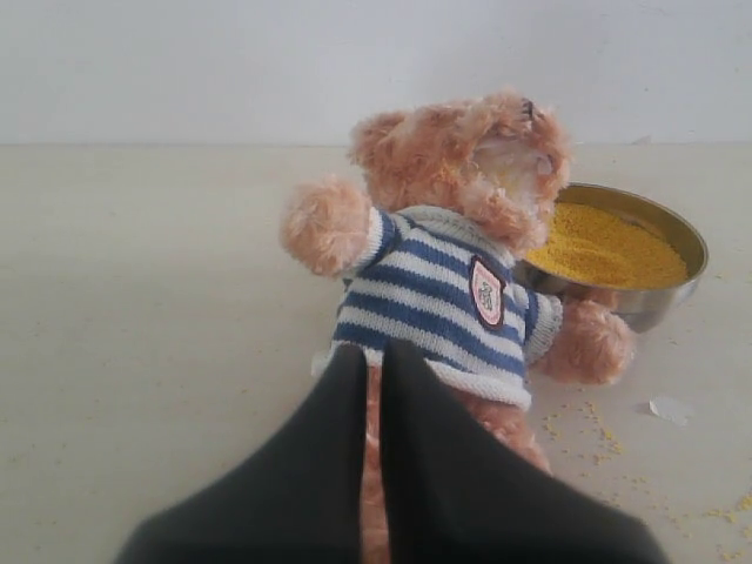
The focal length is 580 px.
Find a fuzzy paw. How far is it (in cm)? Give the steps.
Location: (591, 351)
Edges: (573, 381), (609, 311)
Apparent span = √((609 − 573)² + (381 − 311)²) = 79 px
Physical span ≈ 4.6 cm
Distance from the camera = focal length × physical span / apparent span = 580 × 4.6 / 79 = 33.8 cm
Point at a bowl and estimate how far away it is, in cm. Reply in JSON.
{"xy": [643, 308], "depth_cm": 35.3}
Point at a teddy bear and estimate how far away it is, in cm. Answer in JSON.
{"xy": [465, 176], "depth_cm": 32.0}
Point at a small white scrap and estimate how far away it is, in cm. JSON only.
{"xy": [672, 410], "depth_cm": 35.8}
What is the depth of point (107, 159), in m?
0.65
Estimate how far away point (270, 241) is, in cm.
51.1
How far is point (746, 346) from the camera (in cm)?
40.8
